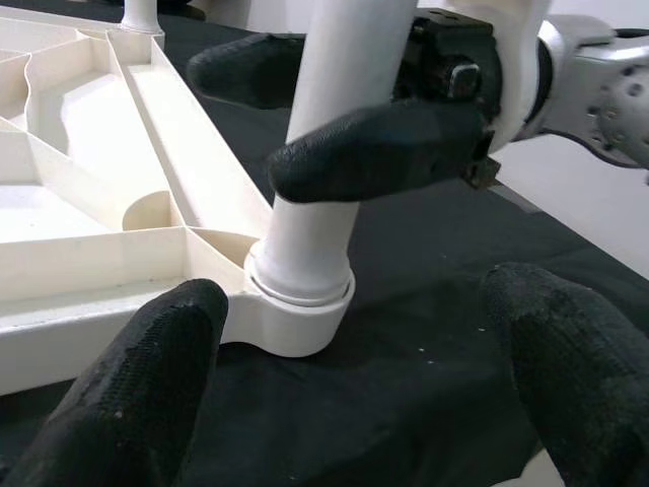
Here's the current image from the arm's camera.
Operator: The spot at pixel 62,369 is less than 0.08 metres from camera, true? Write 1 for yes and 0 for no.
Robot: 0
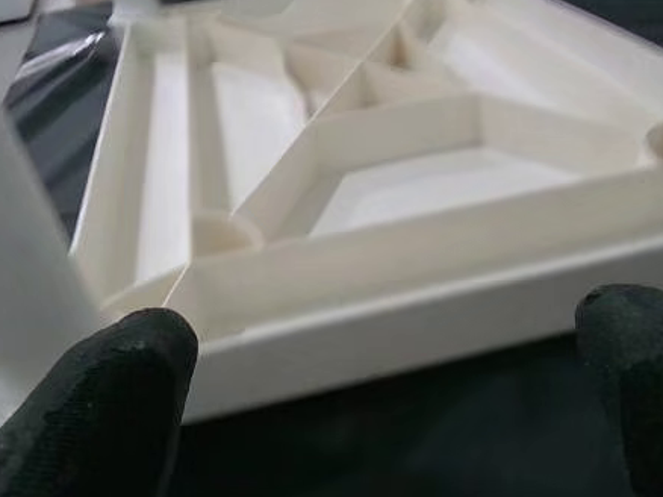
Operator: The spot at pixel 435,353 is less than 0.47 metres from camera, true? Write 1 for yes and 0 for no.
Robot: 1
